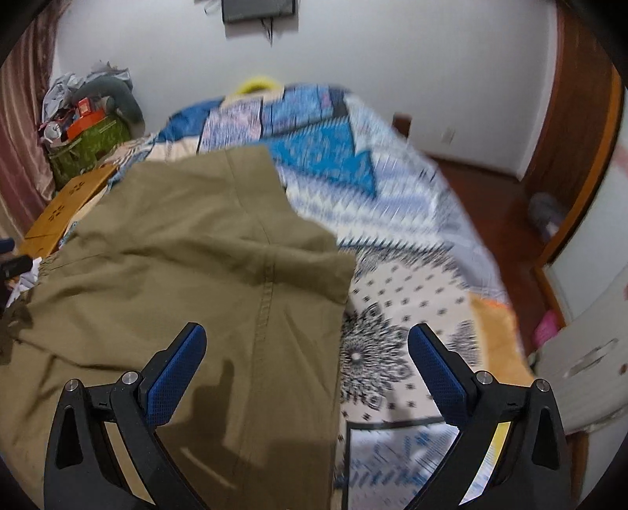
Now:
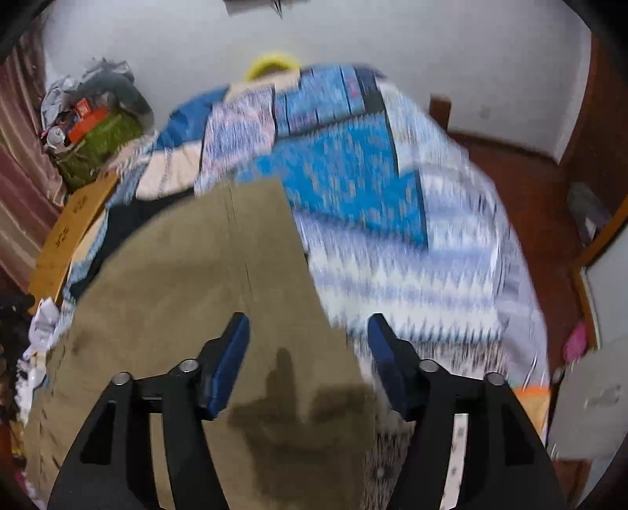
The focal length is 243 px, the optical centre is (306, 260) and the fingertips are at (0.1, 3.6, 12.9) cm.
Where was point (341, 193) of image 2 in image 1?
[311, 158]
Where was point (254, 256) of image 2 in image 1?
[246, 182]
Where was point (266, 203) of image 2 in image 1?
[256, 157]
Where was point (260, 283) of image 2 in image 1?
[250, 194]
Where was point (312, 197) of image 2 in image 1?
[289, 157]
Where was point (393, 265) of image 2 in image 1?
[349, 202]
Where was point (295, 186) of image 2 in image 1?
[278, 151]
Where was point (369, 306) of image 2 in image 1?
[332, 224]
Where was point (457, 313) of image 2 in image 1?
[404, 233]
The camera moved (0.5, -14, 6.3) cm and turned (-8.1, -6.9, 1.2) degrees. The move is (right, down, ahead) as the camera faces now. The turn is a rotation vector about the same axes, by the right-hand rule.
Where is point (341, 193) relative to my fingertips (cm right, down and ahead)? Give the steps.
Match in image 1: (311, 158)
Lens distortion: too large to triangulate
Depth by eye ~ 28.1 cm
Right of the camera ~ 4.2 cm
Down from the camera ~ -8.0 cm
From the fingertips = (right, down, depth) - fingertips = (4.2, -8.0, 28.1) - (0.1, 3.6, 12.9) = (4.1, -11.6, 15.2) cm
Between the fingers? no
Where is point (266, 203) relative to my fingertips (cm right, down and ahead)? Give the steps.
Match in image 1: (256, 157)
Lens distortion: too large to triangulate
Depth by eye ~ 25.3 cm
Right of the camera ~ -4.2 cm
Down from the camera ~ -6.1 cm
From the fingertips = (right, down, depth) - fingertips = (-4.2, -6.1, 25.3) - (0.1, 3.6, 12.9) = (-4.3, -9.7, 12.4) cm
Between the fingers? no
